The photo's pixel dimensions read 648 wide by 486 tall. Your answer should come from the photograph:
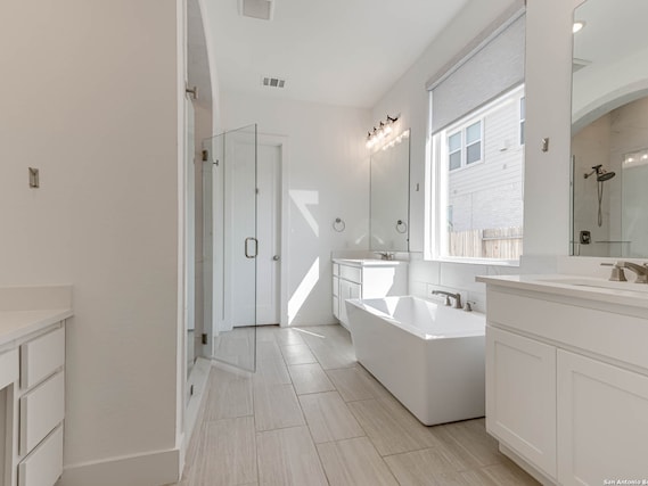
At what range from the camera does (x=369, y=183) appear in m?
4.47

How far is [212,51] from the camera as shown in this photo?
3065 mm

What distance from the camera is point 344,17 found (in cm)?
270

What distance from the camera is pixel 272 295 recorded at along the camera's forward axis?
426cm

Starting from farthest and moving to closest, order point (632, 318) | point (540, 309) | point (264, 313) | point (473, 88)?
point (264, 313) > point (473, 88) > point (540, 309) > point (632, 318)

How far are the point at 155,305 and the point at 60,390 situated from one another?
18.1 inches

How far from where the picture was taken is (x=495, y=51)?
2.28 metres

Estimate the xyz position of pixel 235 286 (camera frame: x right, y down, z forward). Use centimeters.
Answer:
(-94, 46, 351)

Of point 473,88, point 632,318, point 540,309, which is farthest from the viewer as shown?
point 473,88

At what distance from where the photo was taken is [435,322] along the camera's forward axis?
2707 mm

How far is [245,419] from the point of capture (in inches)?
79.9

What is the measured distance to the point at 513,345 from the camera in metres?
1.44

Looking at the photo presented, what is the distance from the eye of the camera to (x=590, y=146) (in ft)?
5.40

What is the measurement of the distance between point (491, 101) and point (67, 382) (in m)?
2.97

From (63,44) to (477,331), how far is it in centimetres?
251

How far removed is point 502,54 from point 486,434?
2.43m

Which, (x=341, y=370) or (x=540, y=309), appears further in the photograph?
(x=341, y=370)

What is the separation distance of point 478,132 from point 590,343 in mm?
2636

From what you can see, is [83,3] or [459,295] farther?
[459,295]

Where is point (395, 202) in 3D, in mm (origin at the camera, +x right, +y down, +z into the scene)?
(839, -477, 3769)

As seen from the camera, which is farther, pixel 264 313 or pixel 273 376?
pixel 264 313

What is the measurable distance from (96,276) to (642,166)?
248cm

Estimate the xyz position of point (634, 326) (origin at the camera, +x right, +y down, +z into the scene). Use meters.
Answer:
(0.96, 0.26, 0.97)
